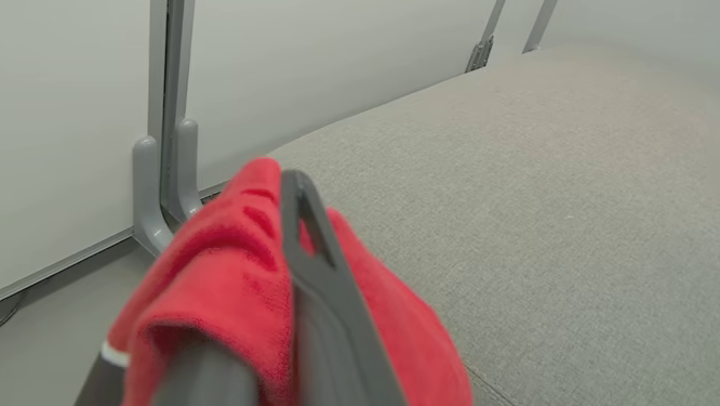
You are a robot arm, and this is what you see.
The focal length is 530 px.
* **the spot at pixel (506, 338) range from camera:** 44.4 cm
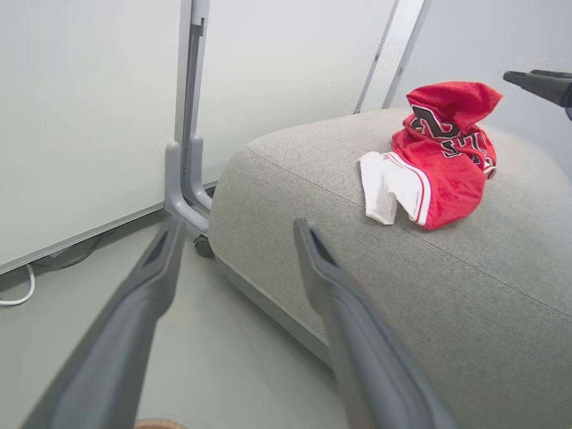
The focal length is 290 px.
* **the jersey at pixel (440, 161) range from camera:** 43.6 cm
